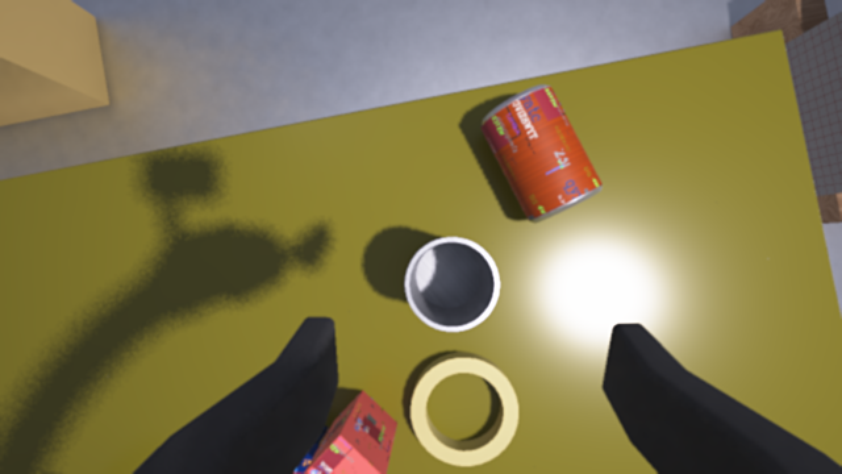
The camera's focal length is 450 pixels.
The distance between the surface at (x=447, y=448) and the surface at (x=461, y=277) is 0.17 meters.
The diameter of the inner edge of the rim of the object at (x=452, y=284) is 0.07 meters.
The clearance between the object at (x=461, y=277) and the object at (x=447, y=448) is 0.04 meters.
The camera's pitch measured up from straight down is 2°.
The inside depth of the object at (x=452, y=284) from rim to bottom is 0.11 meters.
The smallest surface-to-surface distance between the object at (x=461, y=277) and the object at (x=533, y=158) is 0.06 meters.
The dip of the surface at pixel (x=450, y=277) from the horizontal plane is 0°.
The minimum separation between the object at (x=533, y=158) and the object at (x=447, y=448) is 0.14 meters.
